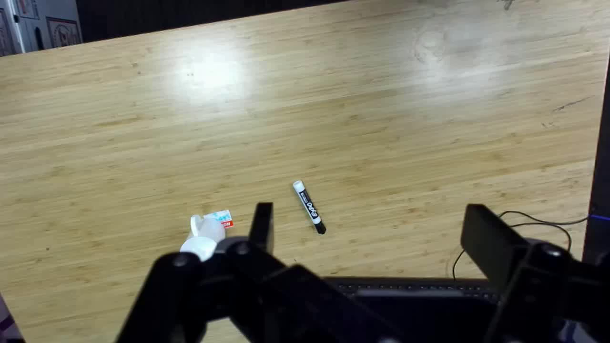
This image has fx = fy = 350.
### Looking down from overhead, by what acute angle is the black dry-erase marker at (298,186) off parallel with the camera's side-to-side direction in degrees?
63

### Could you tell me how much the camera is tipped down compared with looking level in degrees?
70

